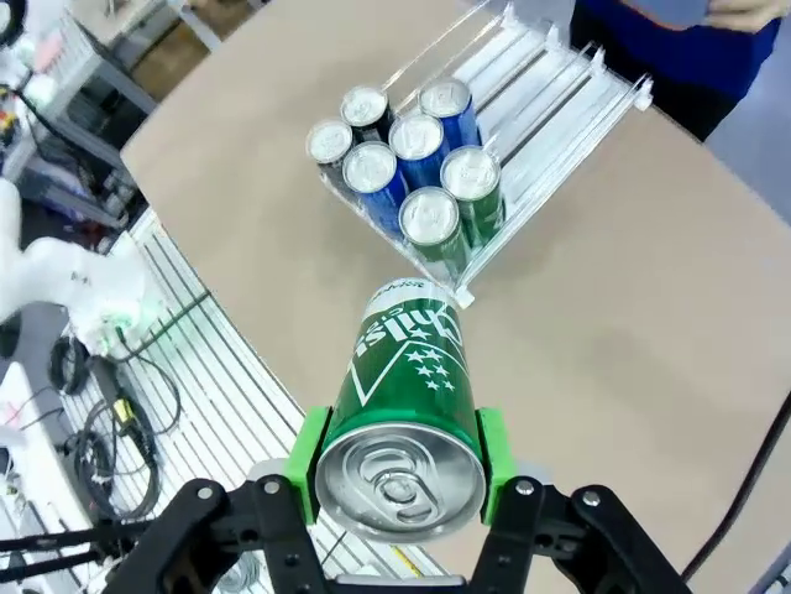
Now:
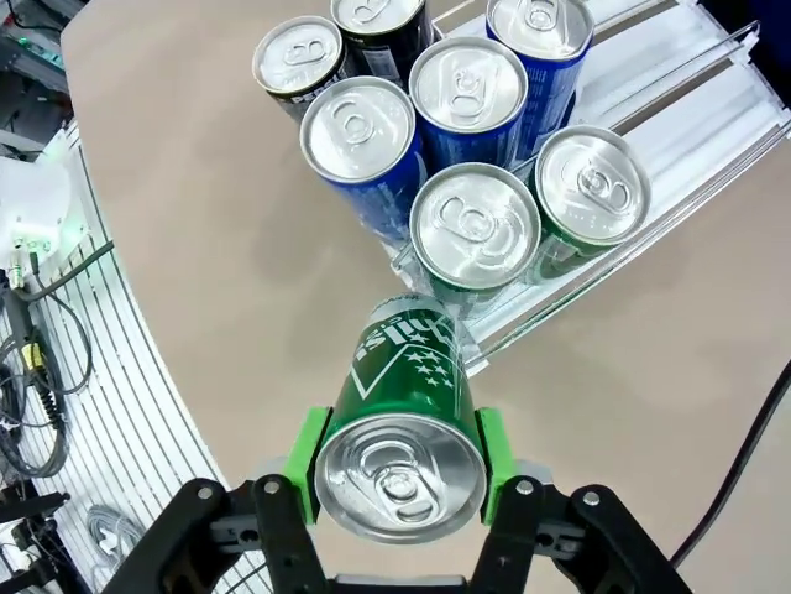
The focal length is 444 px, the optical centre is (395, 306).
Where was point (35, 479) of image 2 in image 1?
[126, 520]
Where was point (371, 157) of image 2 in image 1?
[378, 178]
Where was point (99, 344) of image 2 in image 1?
[186, 388]
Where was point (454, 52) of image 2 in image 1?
[407, 123]
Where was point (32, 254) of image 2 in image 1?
[117, 328]
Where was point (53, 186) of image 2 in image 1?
[130, 273]
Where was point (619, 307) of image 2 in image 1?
[546, 247]
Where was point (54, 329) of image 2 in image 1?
[141, 387]
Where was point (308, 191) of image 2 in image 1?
[341, 227]
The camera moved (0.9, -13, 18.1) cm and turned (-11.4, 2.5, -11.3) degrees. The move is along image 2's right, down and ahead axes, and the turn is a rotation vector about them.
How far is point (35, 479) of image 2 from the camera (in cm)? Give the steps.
In image 1: (126, 520)
Lens distortion: too large to triangulate
Estimated depth ≈ 55.4 cm
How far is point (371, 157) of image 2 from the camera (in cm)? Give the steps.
In image 1: (378, 178)
Lens distortion: small
Corrected for the turn = (378, 178) rotated by (11.4, -2.5, 11.3) degrees = (393, 72)
Disparity in y = 72 − 157 = -85 px
Pixels from centre = 72 − 306 = -234 px
Depth = (focal length × move down − pixels from centre × move ahead) ÷ disparity = (444 × (-13) − (-234) × 18.1) ÷ (-85) = (-5772 − (-4235.4)) ÷ (-85) = -1536.6 ÷ (-85) = 18.1 cm
